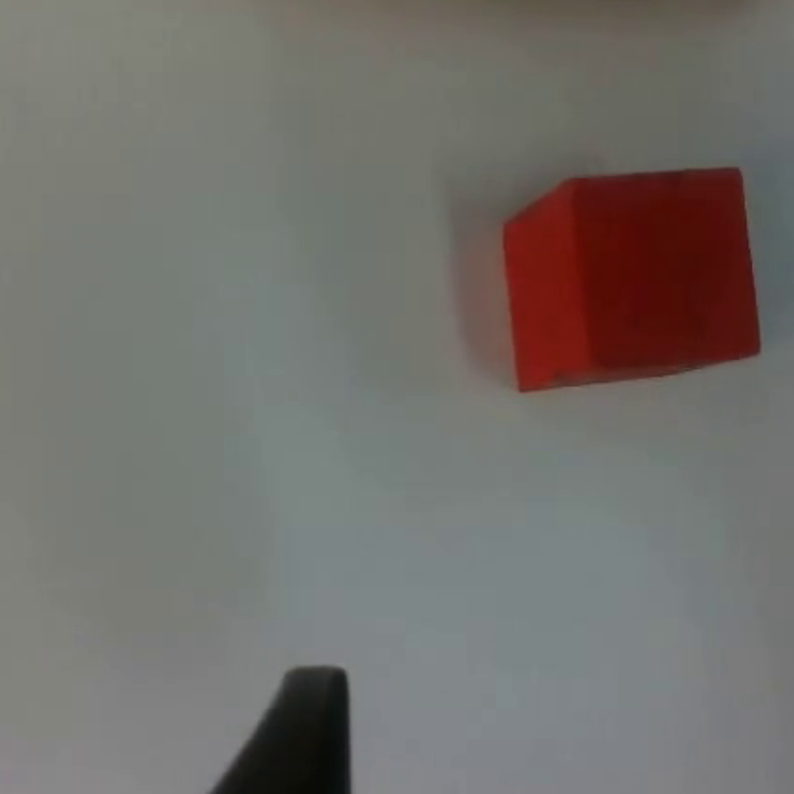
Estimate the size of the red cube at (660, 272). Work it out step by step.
Real size ~ 6.5 cm
Opposite edges: (510, 289), (750, 262)
Apparent size = sqrt((750 - 510)**2 + (289 - 262)**2) = 242 px
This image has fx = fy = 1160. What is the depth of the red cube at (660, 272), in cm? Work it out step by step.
Distance = focal length * real size / apparent size = 1160 * 6.5 / 242 = 31.2 cm
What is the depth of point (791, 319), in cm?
36.2
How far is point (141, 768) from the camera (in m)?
0.30
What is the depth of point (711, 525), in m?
0.35
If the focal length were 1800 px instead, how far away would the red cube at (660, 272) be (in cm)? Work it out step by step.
Distance = focal length * real size / apparent size = 1800 * 6.5 / 242 = 48.3 cm
